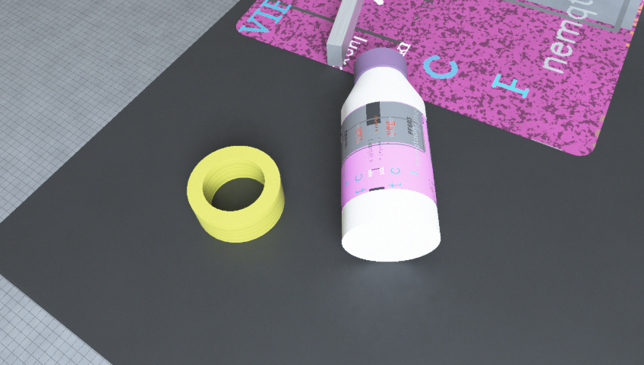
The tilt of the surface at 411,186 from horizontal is 23°.
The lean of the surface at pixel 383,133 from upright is 84°.
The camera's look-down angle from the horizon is 58°.
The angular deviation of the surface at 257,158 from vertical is 89°.
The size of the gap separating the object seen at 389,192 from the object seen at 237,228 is 31 mm.
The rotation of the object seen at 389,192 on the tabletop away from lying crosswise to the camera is 89°.
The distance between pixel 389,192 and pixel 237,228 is 79 mm.
